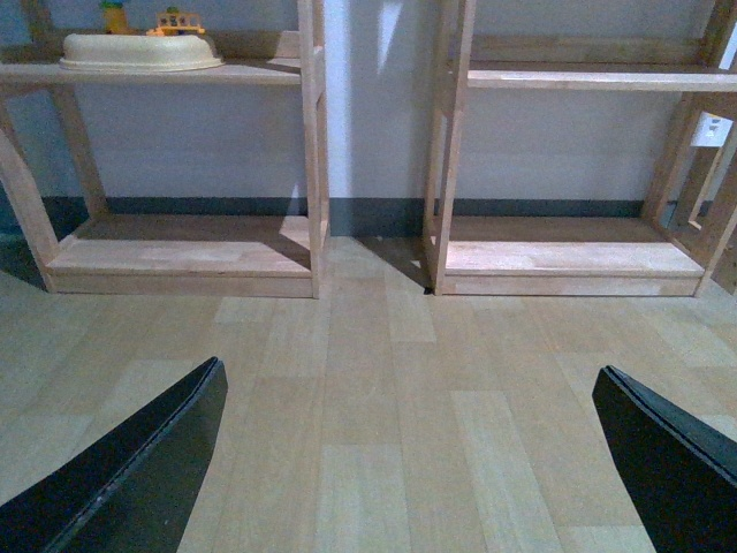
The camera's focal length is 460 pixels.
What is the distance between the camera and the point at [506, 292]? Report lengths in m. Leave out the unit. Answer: 1.058
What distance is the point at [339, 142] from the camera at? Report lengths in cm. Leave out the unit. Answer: 114.9
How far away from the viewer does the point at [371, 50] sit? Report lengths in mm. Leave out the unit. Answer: 1038
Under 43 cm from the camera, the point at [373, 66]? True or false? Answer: false
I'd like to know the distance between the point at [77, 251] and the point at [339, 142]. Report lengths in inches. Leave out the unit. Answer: 26.2
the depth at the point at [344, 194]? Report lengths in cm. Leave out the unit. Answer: 122.7
